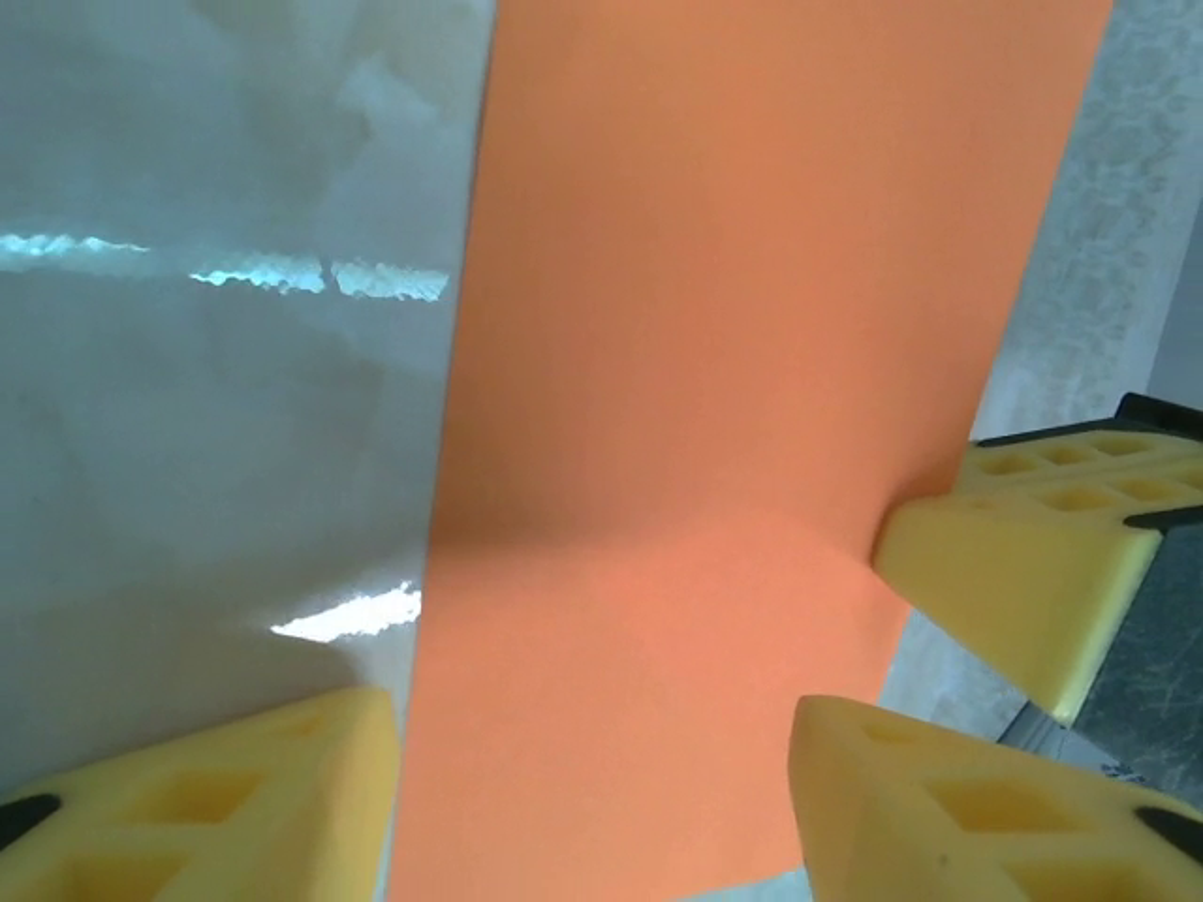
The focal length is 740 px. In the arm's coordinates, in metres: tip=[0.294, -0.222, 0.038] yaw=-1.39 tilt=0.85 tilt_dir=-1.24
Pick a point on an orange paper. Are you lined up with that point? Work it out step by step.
Orange paper: at (758, 215)
Going straight down, the gripper lands at: (490, 663)
Offset right in the image ≈ 0.037 m
Offset up in the image ≈ 0.061 m
Image right, in the arm's axes = (cos(yaw), sin(yaw)) = (cos(-1.39), sin(-1.39)) = (0.180, -0.984)
Image up, in the arm's axes = (-sin(yaw), cos(yaw)) = (0.984, 0.180)
Move = offset right · image right + offset up · image up = 0.037 · (0.180, -0.984) + 0.061 · (0.984, 0.180) = (0.067, -0.025) m
Goal = tip + move = (0.294, -0.222) + (0.067, -0.025) = (0.361, -0.247) m
Length of the move = √(0.067² + (-0.025)²) = 0.072 m
Lined up (within 0.02 m)? 0.072 ≥ 0.02, so no
